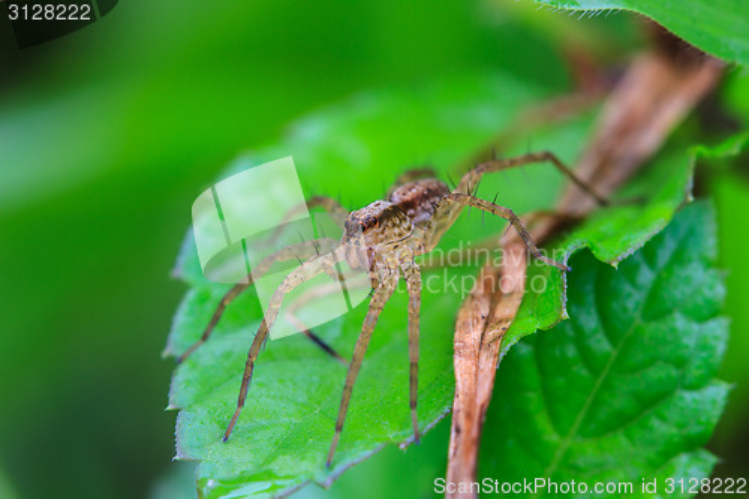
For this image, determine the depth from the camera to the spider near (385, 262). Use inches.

3.6 in

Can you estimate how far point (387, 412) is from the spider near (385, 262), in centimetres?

1.7 cm

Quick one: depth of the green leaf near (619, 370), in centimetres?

8.4 cm

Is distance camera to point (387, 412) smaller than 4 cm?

No

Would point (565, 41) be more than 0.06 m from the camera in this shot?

Yes

